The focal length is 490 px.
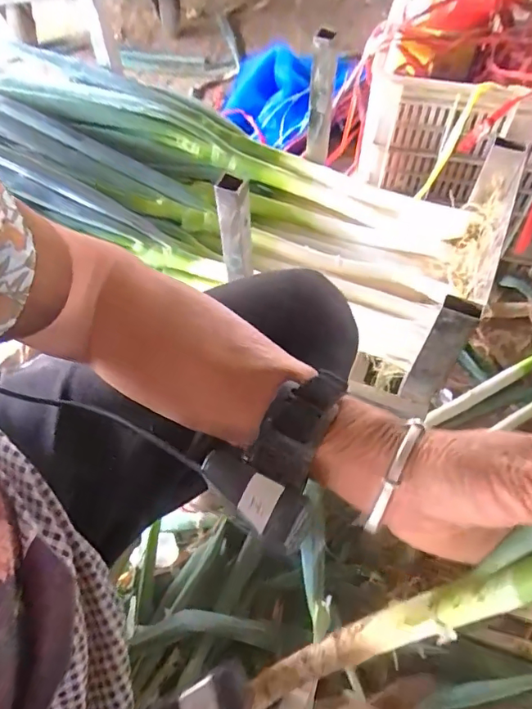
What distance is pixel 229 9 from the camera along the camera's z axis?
4.360 ft

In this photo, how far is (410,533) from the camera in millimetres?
262

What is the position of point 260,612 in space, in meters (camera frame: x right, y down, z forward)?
(-0.006, 0.325, 0.590)

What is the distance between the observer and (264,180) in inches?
28.08

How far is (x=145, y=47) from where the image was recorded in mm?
1365

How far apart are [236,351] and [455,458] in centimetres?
13.5

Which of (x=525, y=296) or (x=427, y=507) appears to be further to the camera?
(x=525, y=296)

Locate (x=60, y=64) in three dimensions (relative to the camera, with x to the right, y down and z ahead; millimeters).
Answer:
(-301, -419, 757)

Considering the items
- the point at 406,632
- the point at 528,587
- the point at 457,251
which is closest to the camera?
the point at 528,587

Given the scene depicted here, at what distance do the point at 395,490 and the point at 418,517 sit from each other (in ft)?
0.064

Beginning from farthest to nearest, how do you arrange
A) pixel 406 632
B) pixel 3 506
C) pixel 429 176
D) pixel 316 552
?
pixel 429 176 > pixel 316 552 > pixel 3 506 > pixel 406 632

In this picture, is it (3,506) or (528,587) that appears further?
(3,506)

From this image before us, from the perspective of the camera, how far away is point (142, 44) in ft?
4.522

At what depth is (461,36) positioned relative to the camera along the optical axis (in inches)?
32.67

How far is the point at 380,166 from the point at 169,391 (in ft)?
2.412

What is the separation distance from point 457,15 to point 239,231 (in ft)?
1.912

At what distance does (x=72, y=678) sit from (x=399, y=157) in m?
0.858

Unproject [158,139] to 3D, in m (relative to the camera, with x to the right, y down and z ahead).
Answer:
(-0.147, -0.289, 0.700)

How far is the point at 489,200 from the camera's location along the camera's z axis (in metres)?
0.687

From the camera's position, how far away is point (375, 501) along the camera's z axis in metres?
0.261

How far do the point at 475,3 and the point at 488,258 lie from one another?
41.9cm

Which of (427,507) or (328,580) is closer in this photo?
(427,507)

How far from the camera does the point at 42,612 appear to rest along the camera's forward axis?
29.4 cm
